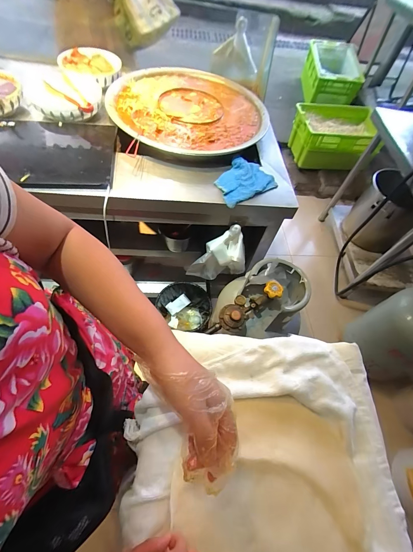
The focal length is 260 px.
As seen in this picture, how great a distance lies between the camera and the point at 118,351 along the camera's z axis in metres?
0.447

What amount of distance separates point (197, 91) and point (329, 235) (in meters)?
1.368

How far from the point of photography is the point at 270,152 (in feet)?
3.171

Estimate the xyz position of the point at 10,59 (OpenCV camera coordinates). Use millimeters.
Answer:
(-786, -865, 1042)

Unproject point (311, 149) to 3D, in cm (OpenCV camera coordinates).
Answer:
(83.3, -100.4, 207.2)

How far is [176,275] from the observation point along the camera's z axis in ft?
4.418

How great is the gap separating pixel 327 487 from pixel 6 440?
38.7 centimetres

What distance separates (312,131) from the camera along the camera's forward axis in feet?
6.877

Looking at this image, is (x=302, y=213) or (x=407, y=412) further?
(x=302, y=213)

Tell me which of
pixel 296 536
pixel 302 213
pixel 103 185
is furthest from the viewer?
pixel 302 213

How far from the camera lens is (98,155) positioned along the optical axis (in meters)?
0.792

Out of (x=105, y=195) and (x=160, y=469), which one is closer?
(x=160, y=469)

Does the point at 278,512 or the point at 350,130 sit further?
the point at 350,130

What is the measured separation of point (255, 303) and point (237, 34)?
1.124 m

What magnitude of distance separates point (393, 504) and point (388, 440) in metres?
1.266

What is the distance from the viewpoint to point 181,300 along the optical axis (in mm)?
1265

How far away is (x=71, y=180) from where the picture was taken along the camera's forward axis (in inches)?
28.70

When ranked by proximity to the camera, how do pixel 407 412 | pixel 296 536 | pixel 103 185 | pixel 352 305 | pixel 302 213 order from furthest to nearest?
pixel 302 213, pixel 352 305, pixel 407 412, pixel 103 185, pixel 296 536

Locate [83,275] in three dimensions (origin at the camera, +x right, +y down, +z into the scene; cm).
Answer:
(-15.2, 0.0, 32.1)

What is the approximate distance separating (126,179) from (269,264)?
0.518 meters

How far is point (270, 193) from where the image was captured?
845 millimetres

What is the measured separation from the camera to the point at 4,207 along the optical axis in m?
0.225

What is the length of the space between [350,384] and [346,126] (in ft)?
7.823
